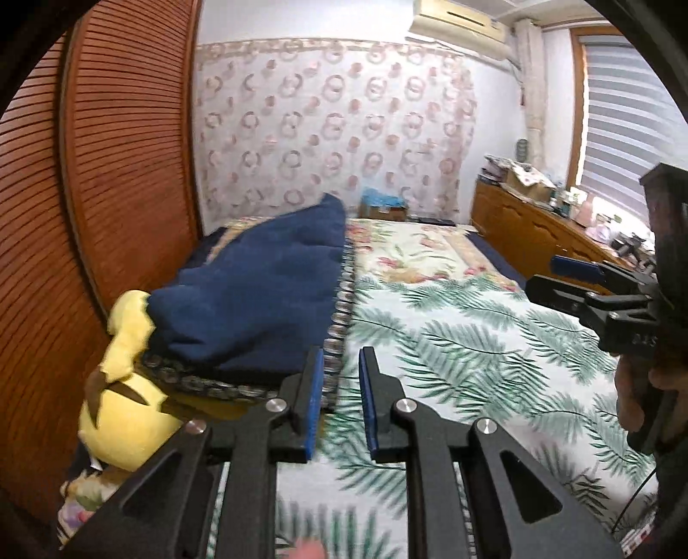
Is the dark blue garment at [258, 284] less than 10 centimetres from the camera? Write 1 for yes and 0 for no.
0

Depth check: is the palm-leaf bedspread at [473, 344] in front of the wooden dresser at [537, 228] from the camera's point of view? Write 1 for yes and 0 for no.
1

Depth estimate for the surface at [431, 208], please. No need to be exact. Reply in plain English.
Looks like 211 centimetres.

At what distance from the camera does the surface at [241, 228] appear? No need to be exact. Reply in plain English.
Around 122 centimetres.

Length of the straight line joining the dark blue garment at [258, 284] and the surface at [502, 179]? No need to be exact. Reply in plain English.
Just about 216 centimetres.

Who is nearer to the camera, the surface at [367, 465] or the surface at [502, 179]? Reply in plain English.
The surface at [367, 465] is the nearer one.

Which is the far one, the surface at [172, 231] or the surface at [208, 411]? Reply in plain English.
My answer is the surface at [172, 231].

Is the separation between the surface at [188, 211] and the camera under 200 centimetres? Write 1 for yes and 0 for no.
1

